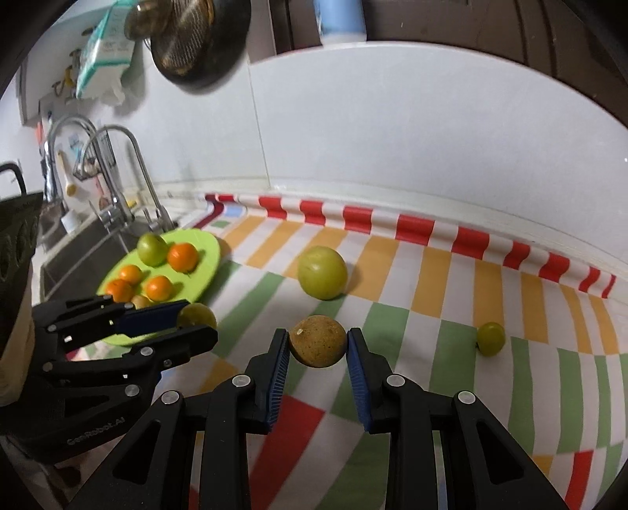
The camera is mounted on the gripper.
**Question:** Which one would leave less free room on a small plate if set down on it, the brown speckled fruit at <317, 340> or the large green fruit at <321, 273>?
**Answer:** the large green fruit

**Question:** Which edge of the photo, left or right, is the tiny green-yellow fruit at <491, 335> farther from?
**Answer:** left

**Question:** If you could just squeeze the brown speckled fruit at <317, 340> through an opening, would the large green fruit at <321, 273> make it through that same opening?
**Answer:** no

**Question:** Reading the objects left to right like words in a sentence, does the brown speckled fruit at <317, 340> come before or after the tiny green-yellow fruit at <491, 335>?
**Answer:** before

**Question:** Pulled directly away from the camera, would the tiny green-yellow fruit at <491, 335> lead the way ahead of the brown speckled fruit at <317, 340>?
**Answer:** yes

